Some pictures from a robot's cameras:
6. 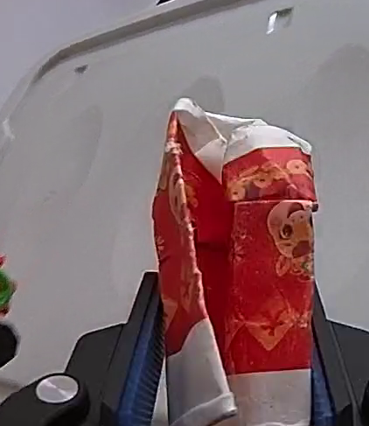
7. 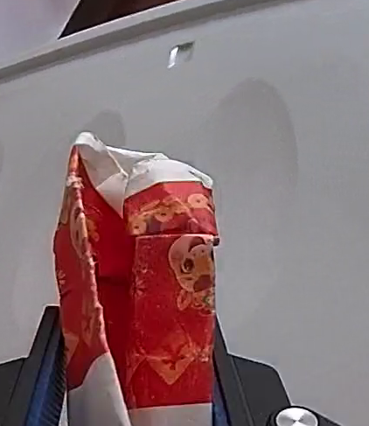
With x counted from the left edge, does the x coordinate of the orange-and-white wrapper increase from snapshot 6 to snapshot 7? No.
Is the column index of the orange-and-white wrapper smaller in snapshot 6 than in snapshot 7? No.
